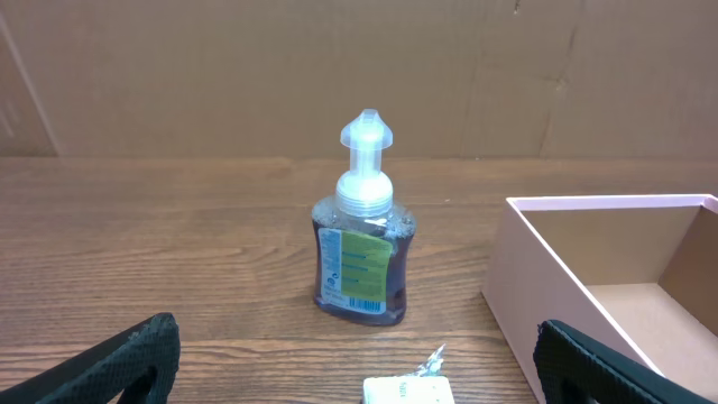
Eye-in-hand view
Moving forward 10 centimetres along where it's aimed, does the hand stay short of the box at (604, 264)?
yes
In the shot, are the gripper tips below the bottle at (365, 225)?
yes
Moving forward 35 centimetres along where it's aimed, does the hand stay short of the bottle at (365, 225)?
no
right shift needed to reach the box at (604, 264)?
yes
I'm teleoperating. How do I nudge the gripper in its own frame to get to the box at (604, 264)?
right by 23.2 centimetres, down by 13.1 centimetres, forward by 21.3 centimetres
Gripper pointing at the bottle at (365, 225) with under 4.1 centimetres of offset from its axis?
no
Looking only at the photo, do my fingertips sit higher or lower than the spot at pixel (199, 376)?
higher
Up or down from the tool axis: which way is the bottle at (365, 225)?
down
